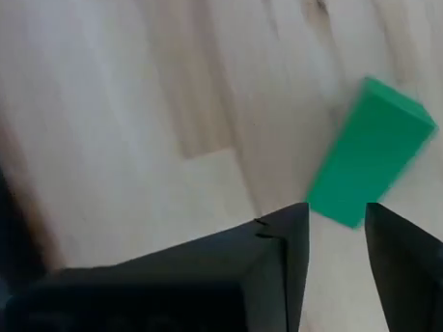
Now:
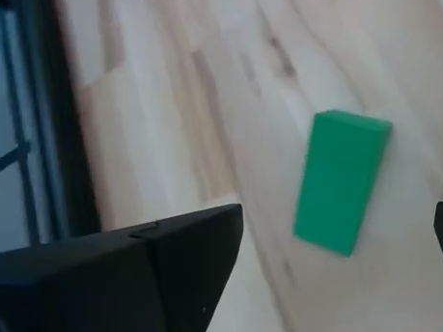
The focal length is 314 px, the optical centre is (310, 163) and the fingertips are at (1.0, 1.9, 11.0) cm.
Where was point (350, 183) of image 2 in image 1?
[383, 168]
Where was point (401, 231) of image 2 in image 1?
[406, 209]
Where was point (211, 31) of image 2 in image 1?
out of view
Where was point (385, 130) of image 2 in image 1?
[433, 125]
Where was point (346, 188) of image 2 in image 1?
[377, 172]
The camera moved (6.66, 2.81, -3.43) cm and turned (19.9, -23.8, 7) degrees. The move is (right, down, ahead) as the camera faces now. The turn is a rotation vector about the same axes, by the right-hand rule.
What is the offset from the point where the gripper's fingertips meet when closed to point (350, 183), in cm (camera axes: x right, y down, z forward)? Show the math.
Same point in image 1: (383, 168)
Lens distortion: small
With the camera's turn undone = (383, 168) rotated by (-19.9, 23.8, -7) degrees = (568, 277)
Shift in x = 568 - 350 = 218 px
Pixels from centre = 568 - 310 = 258 px
Depth = (focal length * move right - pixels from centre * move ahead) / shift = (314 * 6.66 - 258 * (-3.43)) / 218 = (2091.24 - (-884.94)) / 218 = 2976.18 / 218 = 13.7 cm
Right of the camera = (x - centre x) * depth / focal length = (350 - 310) * 13.7 / 314 = 1.7 cm
Down from the camera = (y - centre y) * depth / focal length = (183 - 163) * 13.7 / 314 = 0.9 cm
Offset = (right, down, depth) - fingertips = (1.7, 0.9, 13.7) - (1.0, 1.9, 11.0) = (0.7, -1.0, 2.7) cm
Would closing now pinch that exact spot? no
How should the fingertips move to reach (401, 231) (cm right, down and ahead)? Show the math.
Same point in image 1: (406, 209)
Lens distortion: small
With the camera's turn undone = (406, 209) rotated by (-19.9, 23.8, -7) degrees = (628, 338)
Shift in x = 628 - 401 = 227 px
Pixels from centre = 628 - 310 = 318 px
Depth = (focal length * move right - pixels from centre * move ahead) / shift = (314 * 6.66 - 318 * (-3.43)) / 227 = (2091.24 - (-1090.74)) / 227 = 3181.98 / 227 = 14.0 cm
Right of the camera = (x - centre x) * depth / focal length = (401 - 310) * 14.0 / 314 = 4.1 cm
Down from the camera = (y - centre y) * depth / focal length = (231 - 163) * 14.0 / 314 = 3.0 cm
Offset = (right, down, depth) - fingertips = (4.1, 3.0, 14.0) - (1.0, 1.9, 11.0) = (3.1, 1.1, 3.0) cm
Would closing now pinch that exact spot? no
